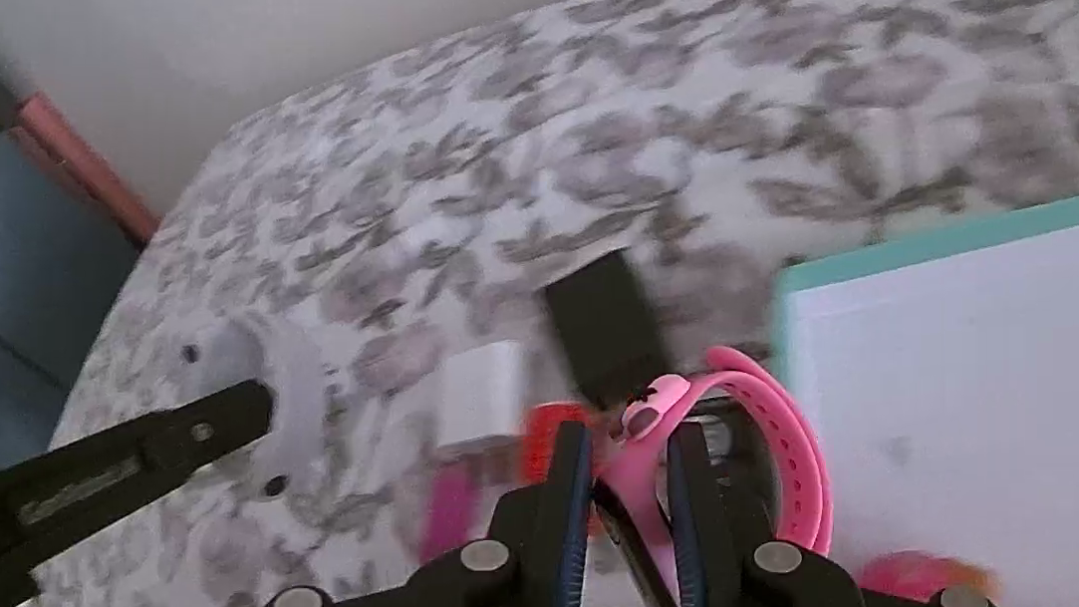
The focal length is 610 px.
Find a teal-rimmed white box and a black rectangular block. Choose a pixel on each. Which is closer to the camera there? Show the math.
Teal-rimmed white box: pixel (1060, 214), depth ≈ 17.4 cm
Black rectangular block: pixel (607, 319), depth ≈ 23.2 cm
Comparison: 17.4 < 23.2
Closer to the camera: teal-rimmed white box
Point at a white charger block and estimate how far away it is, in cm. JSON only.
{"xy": [477, 389], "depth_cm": 23.8}
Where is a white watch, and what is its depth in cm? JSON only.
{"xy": [283, 404], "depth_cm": 17.3}
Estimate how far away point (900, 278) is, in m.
0.202
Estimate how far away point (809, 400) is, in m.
0.203
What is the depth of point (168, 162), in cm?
100.8
